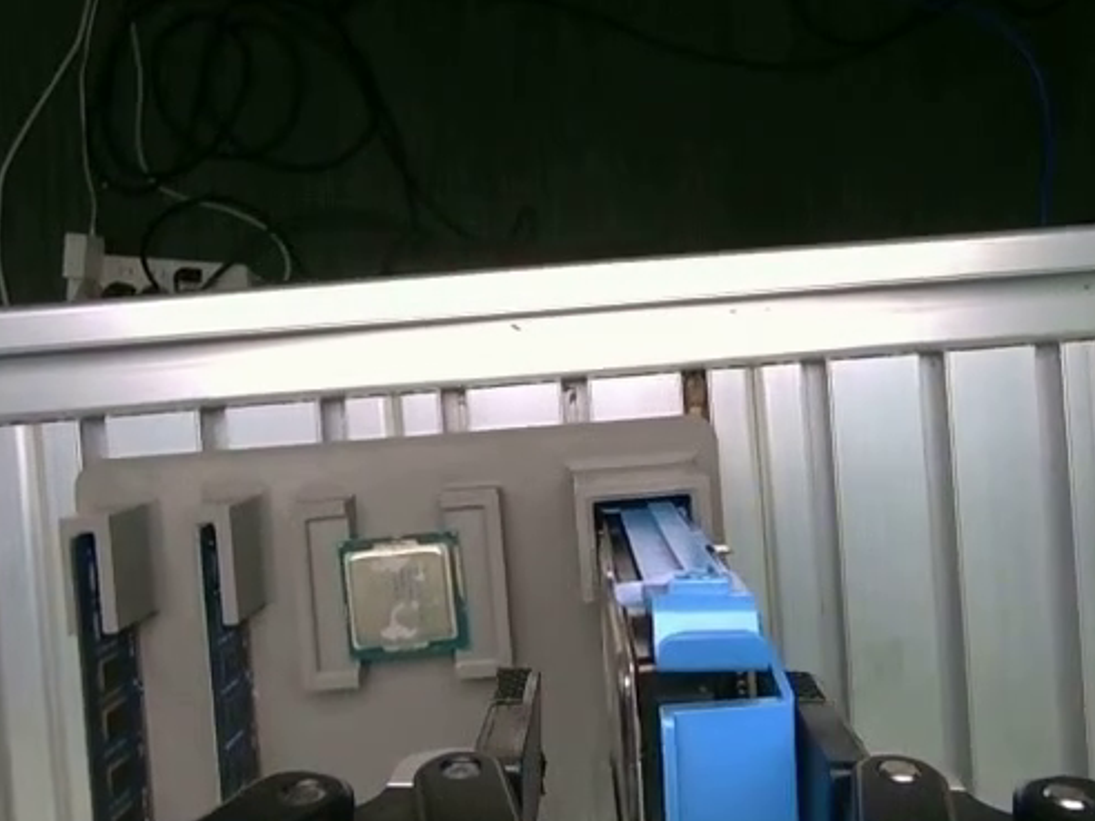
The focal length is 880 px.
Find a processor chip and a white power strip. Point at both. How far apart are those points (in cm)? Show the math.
Processor chip: pixel (403, 584), depth ~ 26.8 cm
White power strip: pixel (96, 274), depth ~ 109.3 cm
Difference across the image ~ 60.0 cm
Depth difference = 109.3 - 26.8 = 82.5 cm
Distance = sqrt(difference across the image**2 + depth difference**2) = sqrt(60.0**2 + 82.5**2) = 102.0 cm
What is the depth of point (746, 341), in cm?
29.2
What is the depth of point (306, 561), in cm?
27.1
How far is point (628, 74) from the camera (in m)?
1.11
